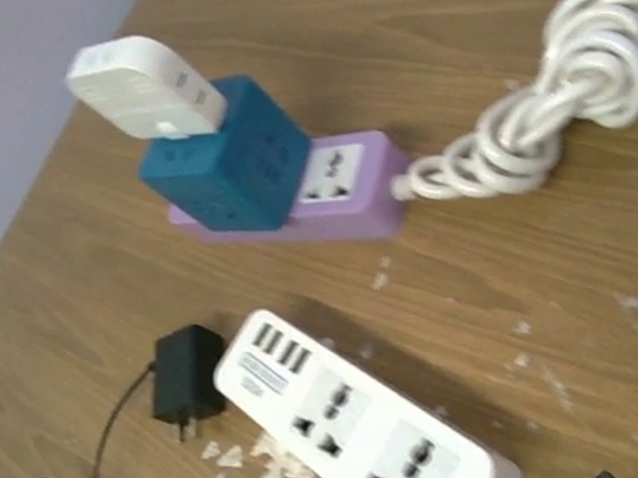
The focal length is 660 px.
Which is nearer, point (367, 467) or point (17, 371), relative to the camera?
point (367, 467)

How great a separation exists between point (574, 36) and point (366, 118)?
143 mm

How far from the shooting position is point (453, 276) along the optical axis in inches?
12.61

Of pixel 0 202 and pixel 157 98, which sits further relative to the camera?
pixel 0 202

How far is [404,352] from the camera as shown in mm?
317

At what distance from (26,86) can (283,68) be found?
0.327 meters

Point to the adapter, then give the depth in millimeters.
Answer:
(187, 376), 360 millimeters

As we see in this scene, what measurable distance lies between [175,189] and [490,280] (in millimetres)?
165

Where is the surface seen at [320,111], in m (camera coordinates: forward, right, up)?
(0.435, 0.001, 0.081)

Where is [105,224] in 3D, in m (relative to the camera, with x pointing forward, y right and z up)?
(0.532, -0.170, 0.011)

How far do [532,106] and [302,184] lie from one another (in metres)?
0.130

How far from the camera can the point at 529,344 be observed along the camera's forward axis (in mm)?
282

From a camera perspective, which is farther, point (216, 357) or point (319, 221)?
point (216, 357)

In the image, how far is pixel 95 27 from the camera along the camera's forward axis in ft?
2.322

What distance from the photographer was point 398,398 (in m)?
0.274

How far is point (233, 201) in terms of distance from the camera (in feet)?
1.118

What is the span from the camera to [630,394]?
248 mm

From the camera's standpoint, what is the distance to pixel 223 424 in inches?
14.36
